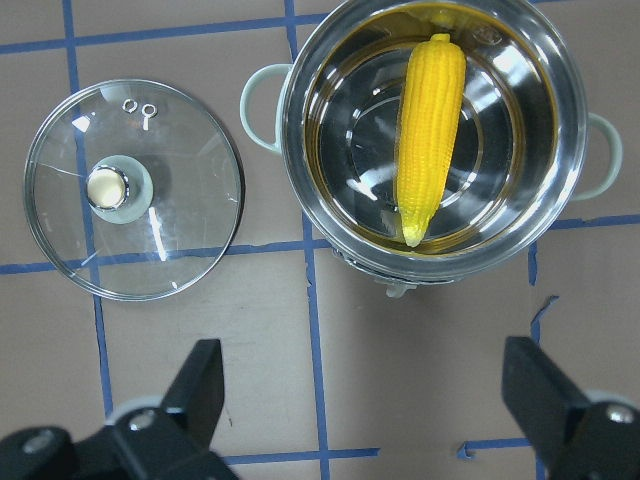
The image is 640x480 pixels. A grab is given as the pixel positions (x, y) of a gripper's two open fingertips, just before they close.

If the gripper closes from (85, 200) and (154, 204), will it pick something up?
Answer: Yes

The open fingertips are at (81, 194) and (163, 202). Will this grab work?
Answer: Yes

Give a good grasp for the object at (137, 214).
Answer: [[79, 190], [165, 190]]

